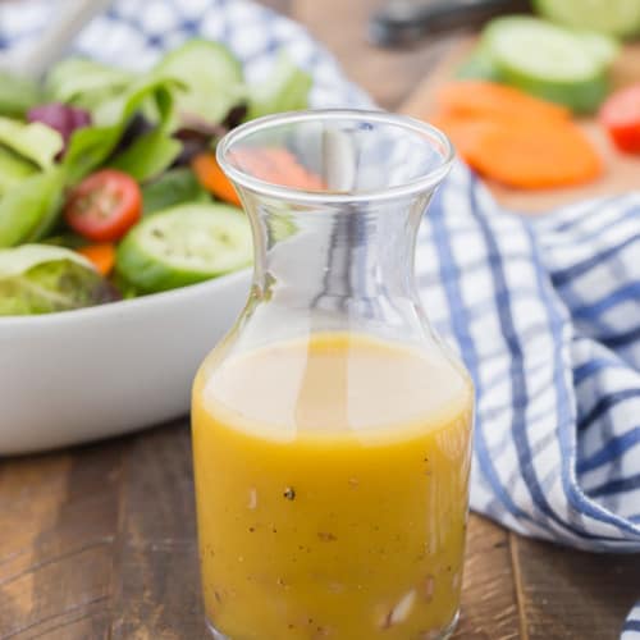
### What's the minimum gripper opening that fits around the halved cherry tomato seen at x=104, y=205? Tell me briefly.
23 millimeters or so.

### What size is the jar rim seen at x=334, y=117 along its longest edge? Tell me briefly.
Somewhere around 53 millimeters.

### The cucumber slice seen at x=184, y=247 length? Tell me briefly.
around 38 millimeters

